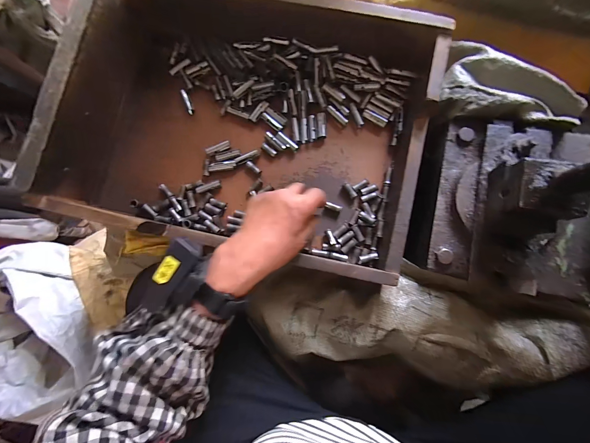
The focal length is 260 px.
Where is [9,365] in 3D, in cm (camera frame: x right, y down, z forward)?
(-65.9, 33.2, 60.2)

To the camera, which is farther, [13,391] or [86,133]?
[13,391]

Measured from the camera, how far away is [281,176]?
0.393 meters

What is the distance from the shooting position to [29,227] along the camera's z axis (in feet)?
2.246

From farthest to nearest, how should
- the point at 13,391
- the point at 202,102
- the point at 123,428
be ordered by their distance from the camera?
the point at 13,391
the point at 202,102
the point at 123,428

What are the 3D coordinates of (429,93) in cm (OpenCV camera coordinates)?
(16.3, -15.5, 31.6)

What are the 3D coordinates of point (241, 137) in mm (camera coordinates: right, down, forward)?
(-83, -131, 404)

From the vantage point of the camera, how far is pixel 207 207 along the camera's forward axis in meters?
0.386

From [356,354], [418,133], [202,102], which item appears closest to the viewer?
[418,133]

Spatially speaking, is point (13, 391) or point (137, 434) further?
point (13, 391)

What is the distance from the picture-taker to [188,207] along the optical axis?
388 mm

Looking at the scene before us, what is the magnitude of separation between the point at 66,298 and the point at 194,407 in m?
0.406

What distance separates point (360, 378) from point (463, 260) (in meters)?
0.484

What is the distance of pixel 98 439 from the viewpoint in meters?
0.208

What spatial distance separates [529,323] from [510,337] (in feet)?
0.105

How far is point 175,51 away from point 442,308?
0.548m

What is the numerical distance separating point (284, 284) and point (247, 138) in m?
0.229

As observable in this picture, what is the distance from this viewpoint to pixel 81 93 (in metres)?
0.328

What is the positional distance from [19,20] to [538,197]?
982 millimetres

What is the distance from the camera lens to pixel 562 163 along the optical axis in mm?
254

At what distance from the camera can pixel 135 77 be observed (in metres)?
0.402

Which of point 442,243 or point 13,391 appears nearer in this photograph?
point 442,243

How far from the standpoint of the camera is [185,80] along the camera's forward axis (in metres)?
0.405
